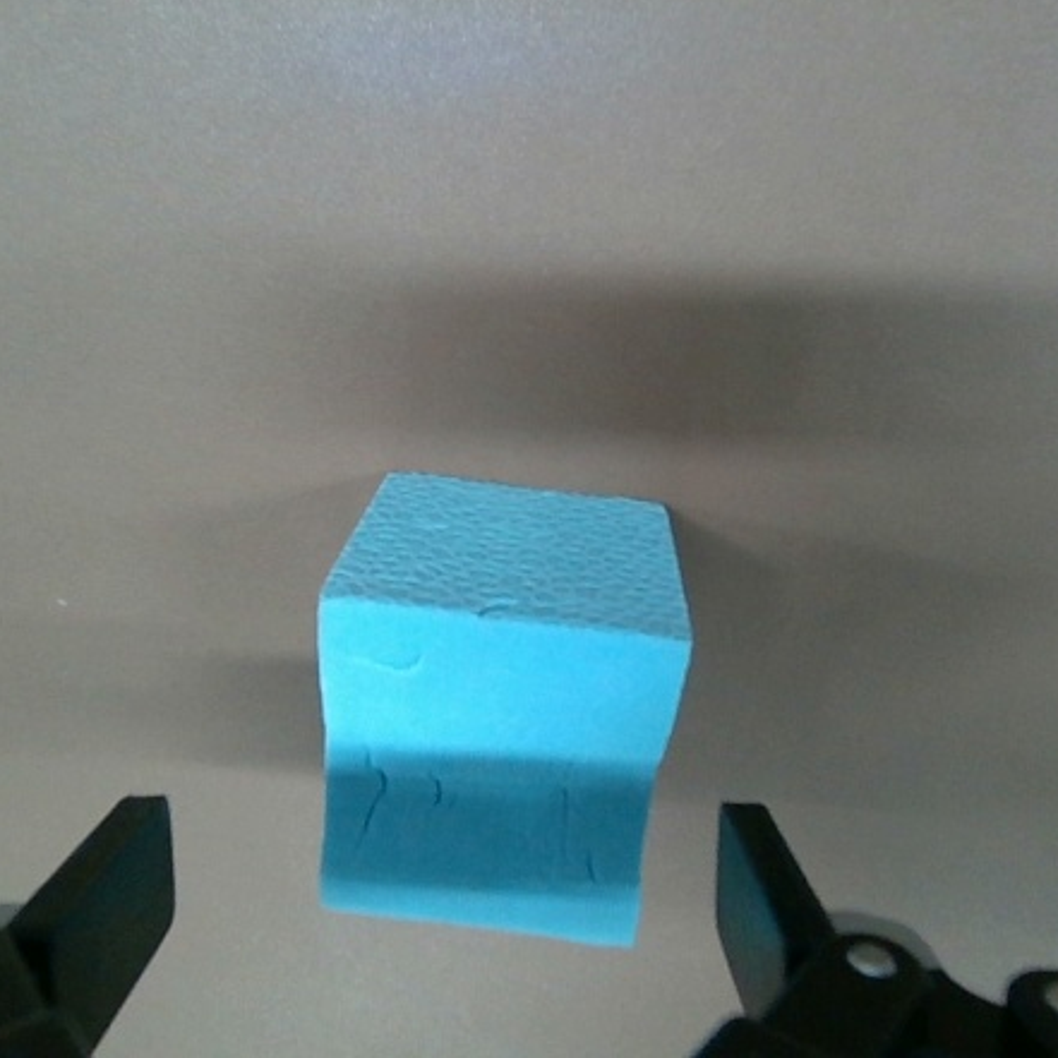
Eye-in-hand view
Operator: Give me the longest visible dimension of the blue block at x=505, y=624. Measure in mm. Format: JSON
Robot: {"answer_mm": 86}
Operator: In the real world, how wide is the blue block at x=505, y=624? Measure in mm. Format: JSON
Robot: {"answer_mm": 59}
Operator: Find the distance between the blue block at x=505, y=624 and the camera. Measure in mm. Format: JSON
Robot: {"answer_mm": 151}
